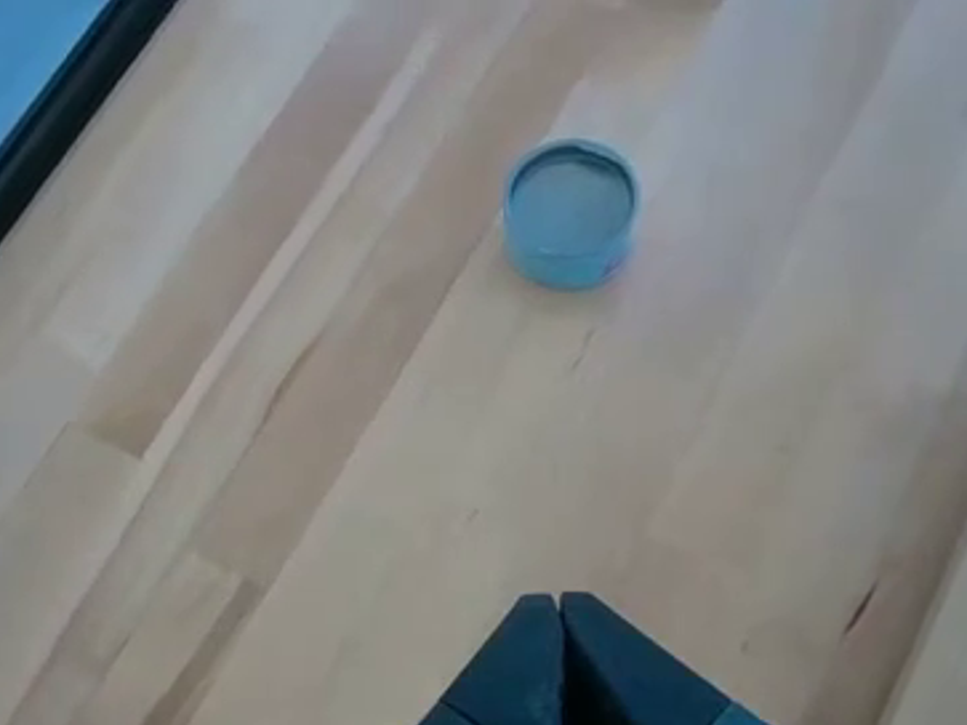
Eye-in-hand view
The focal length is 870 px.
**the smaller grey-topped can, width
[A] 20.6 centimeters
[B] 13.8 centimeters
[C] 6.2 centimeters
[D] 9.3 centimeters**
C

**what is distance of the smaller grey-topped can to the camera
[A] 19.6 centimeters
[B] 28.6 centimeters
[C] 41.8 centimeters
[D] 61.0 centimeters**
C

